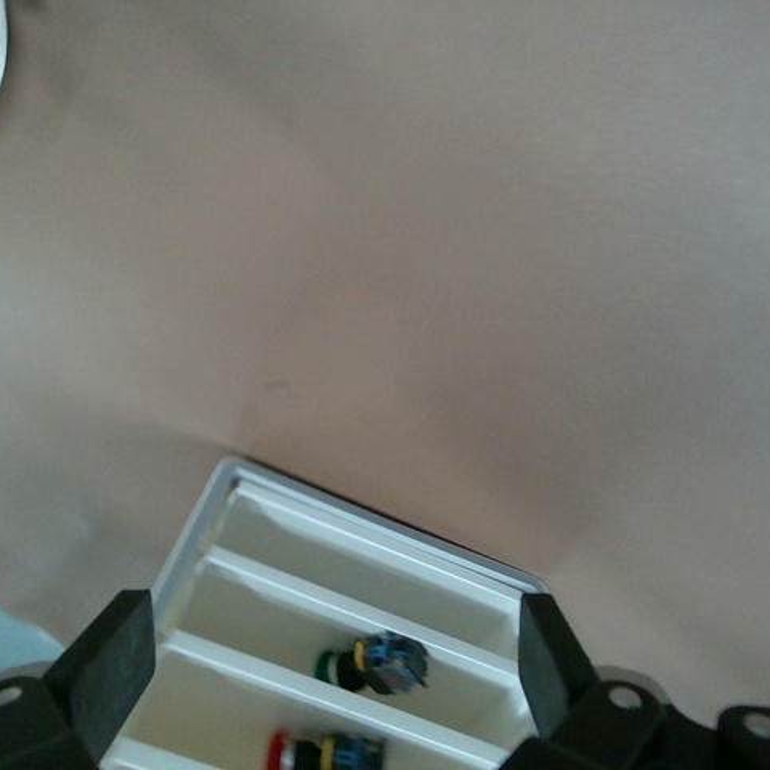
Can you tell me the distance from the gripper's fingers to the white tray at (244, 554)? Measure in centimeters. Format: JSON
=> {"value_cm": 32.4}
